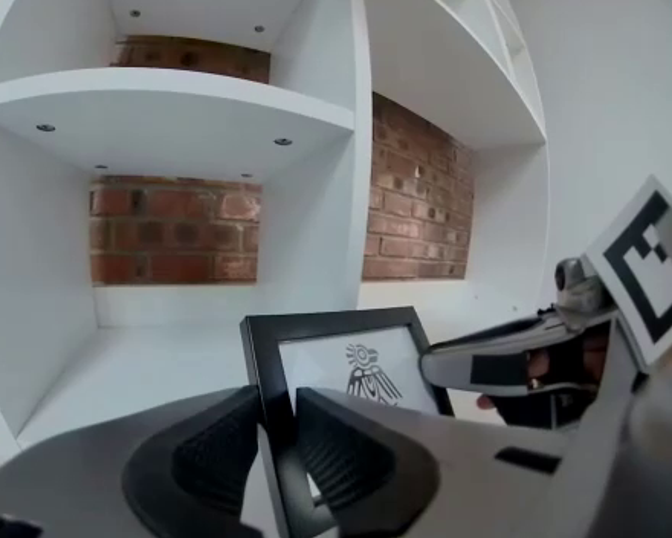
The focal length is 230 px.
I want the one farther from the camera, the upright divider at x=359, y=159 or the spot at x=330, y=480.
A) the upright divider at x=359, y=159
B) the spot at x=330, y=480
A
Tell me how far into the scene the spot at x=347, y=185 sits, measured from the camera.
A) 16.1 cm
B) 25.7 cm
A
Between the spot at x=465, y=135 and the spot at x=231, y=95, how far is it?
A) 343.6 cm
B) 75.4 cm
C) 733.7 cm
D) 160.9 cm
B
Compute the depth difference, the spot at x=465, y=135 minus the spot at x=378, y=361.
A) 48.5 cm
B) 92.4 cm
A
